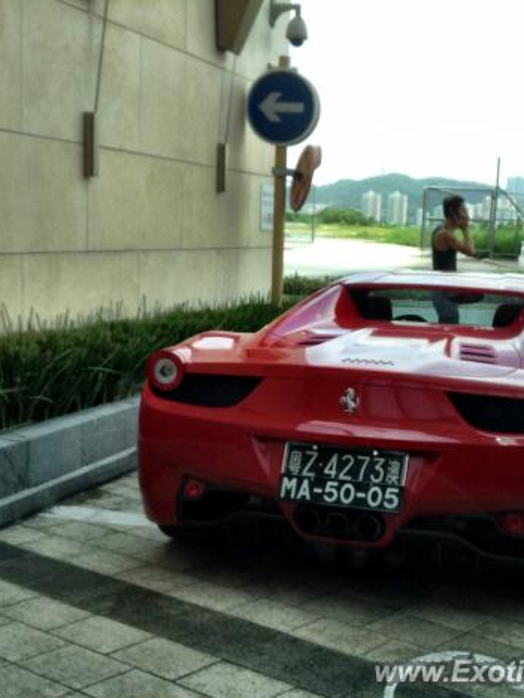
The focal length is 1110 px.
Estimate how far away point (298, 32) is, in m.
12.492
